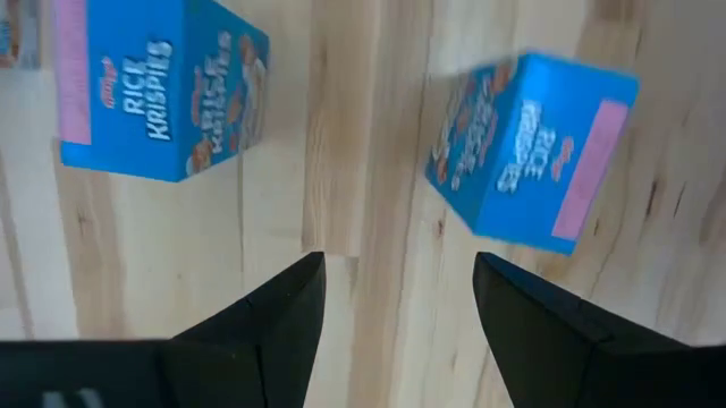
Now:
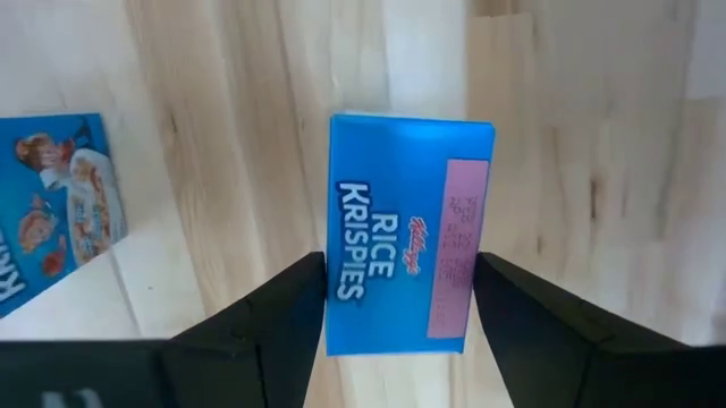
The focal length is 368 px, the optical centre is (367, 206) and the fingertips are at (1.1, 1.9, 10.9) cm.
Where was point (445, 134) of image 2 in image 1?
[604, 80]
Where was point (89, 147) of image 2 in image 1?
[261, 60]
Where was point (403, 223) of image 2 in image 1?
[558, 141]
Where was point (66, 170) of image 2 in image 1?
[251, 71]
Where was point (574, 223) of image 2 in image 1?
[630, 215]
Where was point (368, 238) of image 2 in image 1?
[531, 148]
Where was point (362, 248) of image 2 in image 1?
[525, 155]
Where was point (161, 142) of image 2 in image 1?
[309, 71]
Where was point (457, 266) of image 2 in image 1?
[586, 182]
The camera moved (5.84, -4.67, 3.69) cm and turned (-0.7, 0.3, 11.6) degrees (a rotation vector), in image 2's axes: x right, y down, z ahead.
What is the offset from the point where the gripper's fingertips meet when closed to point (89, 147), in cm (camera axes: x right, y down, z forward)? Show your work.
Match in image 1: (261, 60)
Lens distortion: small
Without the rotation = (261, 60) rotated by (0.7, -0.3, -11.6) degrees = (231, 79)
Shift in x = 231 − 89 = 142 px
Pixels from centre = 231 − 367 = -136 px
Depth = (focal length × move right − pixels from centre × move ahead) / shift = (368 × 5.84 − (-136) × 3.69) / 142 = (2149.12 − (-501.84)) / 142 = 2650.96 / 142 = 18.7 cm
Right of the camera ≈ -14.4 cm
Down from the camera ≈ -3.0 cm
Offset = (right, down, depth) − fingertips = (-14.4, -3.0, 18.7) − (1.1, 1.9, 10.9) = (-15.5, -4.9, 7.8) cm
Between the fingers? no
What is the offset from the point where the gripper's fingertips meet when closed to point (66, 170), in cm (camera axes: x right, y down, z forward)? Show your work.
Match in image 1: (251, 71)
Lens distortion: small
Without the rotation = (251, 71) rotated by (0.7, -0.3, -11.6) degrees = (223, 92)
Shift in x = 223 − 66 = 157 px
Pixels from centre = 223 − 367 = -144 px
Depth = (focal length × move right − pixels from centre × move ahead) / shift = (368 × 5.84 − (-144) × 3.69) / 157 = (2149.12 − (-531.36)) / 157 = 2680.48 / 157 = 17.1 cm
Right of the camera ≈ -14.2 cm
Down from the camera ≈ -1.7 cm
Offset = (right, down, depth) − fingertips = (-14.2, -1.7, 17.1) − (1.1, 1.9, 10.9) = (-15.3, -3.6, 6.2) cm
Between the fingers? no
